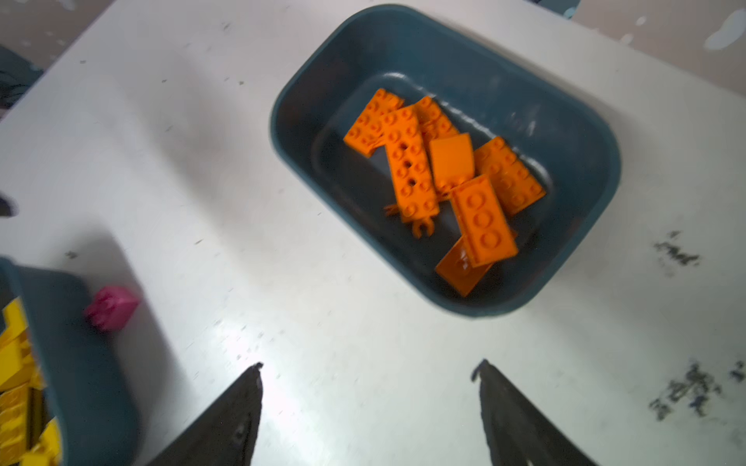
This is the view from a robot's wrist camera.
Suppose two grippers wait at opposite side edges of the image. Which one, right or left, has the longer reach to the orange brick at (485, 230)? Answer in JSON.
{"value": "left"}

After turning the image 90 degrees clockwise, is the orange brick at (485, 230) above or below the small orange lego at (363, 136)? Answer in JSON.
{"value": "below"}

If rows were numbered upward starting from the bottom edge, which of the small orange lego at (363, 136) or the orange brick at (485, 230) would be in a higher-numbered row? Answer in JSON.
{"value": "the small orange lego"}

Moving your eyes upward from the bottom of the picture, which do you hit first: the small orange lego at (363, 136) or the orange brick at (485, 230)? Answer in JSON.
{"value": "the orange brick"}

